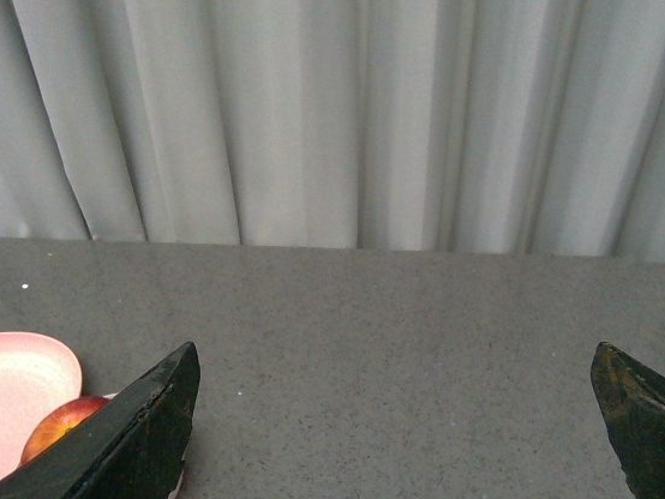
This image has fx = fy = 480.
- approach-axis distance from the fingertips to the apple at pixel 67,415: 14.7 centimetres
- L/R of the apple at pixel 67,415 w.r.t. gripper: left
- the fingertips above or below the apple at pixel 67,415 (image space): above
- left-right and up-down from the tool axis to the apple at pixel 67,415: 20.0 centimetres left; 19.3 centimetres down
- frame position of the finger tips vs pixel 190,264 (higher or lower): lower
